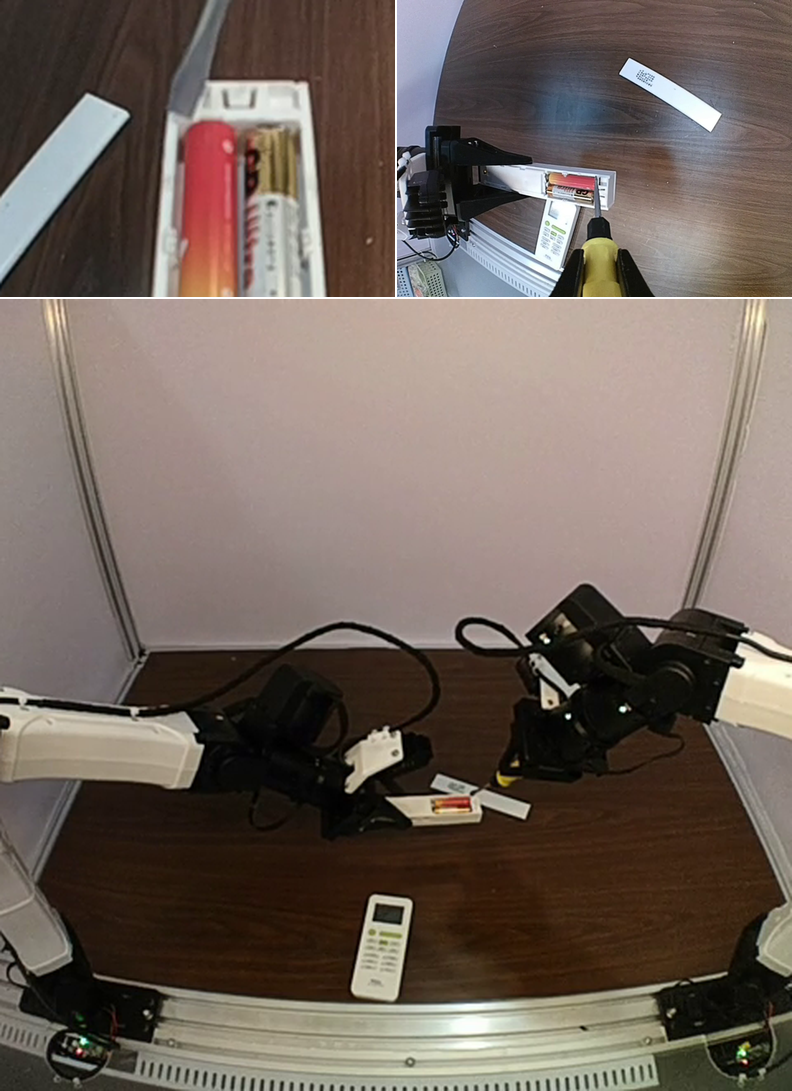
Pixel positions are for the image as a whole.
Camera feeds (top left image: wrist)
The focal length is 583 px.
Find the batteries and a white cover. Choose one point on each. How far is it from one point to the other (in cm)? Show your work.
Batteries: at (214, 228), depth ~ 10.2 cm
White cover: at (13, 231), depth ~ 25.4 cm
Difference in the image plane ~ 9.7 cm
Depth difference = 25.4 - 10.2 = 15.2 cm
Distance = sqrt(difference in the image plane**2 + depth difference**2) = sqrt(9.7**2 + 15.2**2) = 18.0 cm
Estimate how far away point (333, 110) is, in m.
0.276
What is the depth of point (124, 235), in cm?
25.4
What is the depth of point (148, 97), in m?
0.288
